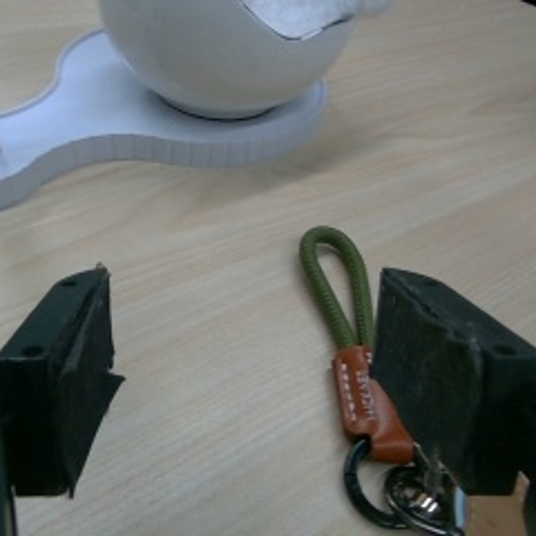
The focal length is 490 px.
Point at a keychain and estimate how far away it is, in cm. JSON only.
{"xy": [420, 490], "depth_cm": 14.4}
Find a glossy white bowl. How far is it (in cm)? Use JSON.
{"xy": [211, 54], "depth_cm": 21.4}
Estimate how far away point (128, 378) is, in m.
0.168
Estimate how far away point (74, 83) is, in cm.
28.0
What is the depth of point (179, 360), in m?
0.174
